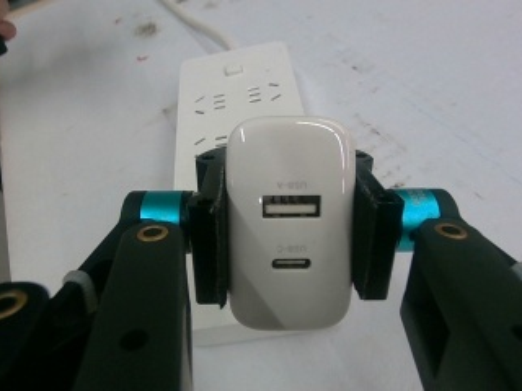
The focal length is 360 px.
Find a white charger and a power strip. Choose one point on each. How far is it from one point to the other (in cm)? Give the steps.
White charger: pixel (289, 152), depth ≈ 9.5 cm
Power strip: pixel (238, 87), depth ≈ 25.6 cm
Difference across the image ≈ 6.9 cm
Depth difference = 25.6 − 9.5 = 16.1 cm
Total distance = √(difference across the image² + depth difference²) = √(6.9² + 16.1²) = 17.5 cm
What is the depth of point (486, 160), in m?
0.22
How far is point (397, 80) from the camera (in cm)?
27.6
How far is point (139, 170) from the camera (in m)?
0.27
